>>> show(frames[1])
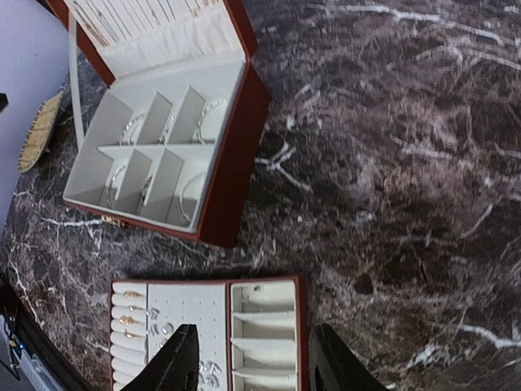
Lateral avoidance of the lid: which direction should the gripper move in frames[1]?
right

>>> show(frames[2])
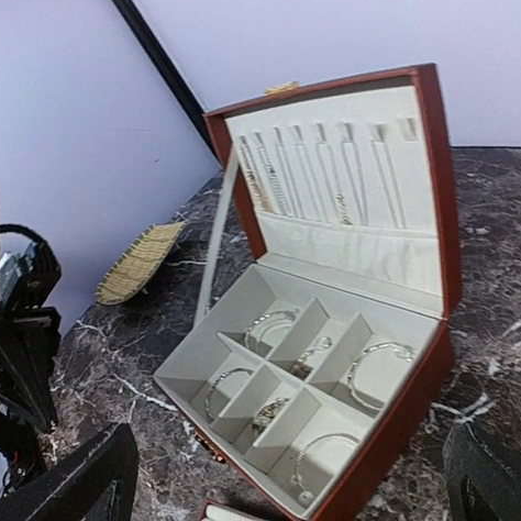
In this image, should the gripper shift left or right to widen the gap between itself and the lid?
left

